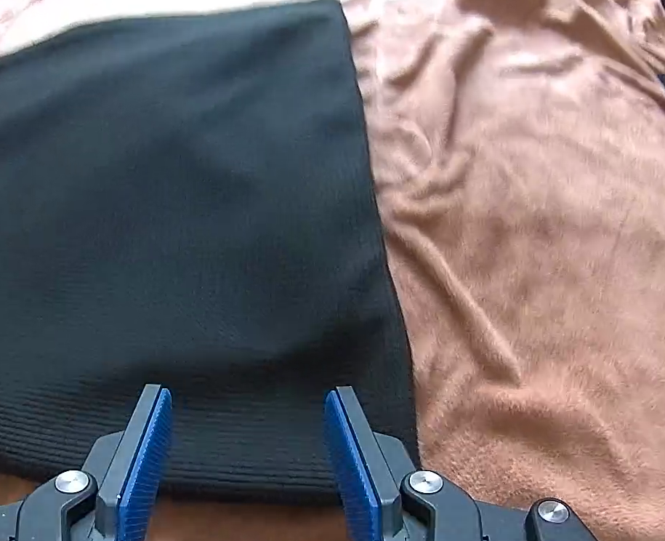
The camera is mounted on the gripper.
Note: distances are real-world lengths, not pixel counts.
The point at (x=406, y=83) and the point at (x=305, y=286) are 15.6 cm apart.
The straight-line distance between the point at (x=38, y=124) and the point at (x=551, y=307) is 31.4 cm.
The estimated depth of the point at (x=38, y=124) from the camera is 24.3 cm.
In this photo, of the point at (x=349, y=251) and the point at (x=406, y=83), the more distant one is the point at (x=406, y=83).
The actual distance between the point at (x=349, y=251) and the point at (x=547, y=320) is close to 9.7 cm.
The picture puts the point at (x=305, y=286) at a depth of 19.6 cm.
